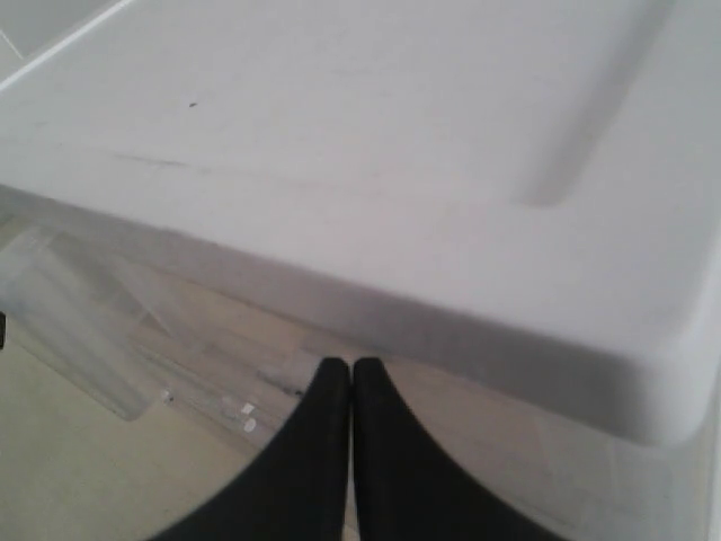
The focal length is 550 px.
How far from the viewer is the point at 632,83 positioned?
0.092 m

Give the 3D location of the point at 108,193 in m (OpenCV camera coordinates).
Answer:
(-0.063, -0.014, 0.141)

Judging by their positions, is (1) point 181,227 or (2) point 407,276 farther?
(1) point 181,227

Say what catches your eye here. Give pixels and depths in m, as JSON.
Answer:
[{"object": "white lid", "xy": [372, 169], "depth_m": 0.109}]

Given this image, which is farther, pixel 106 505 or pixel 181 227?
pixel 106 505

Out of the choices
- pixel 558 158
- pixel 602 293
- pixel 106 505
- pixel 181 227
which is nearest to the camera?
pixel 602 293

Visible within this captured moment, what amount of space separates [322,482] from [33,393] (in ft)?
1.742

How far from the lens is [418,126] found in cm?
11.3

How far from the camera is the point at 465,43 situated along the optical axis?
135mm

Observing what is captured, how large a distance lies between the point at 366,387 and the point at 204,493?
1.024ft

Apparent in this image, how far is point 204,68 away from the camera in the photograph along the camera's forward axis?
20.1 cm

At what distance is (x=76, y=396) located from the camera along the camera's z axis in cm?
48.1

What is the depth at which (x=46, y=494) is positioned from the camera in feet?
1.347

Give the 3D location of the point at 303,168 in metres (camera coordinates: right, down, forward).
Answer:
(-0.012, -0.017, 0.121)

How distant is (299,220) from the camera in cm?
9.9

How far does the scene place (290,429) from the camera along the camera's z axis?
3.35 inches

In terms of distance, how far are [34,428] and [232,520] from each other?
19.59 inches

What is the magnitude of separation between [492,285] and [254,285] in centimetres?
5.1
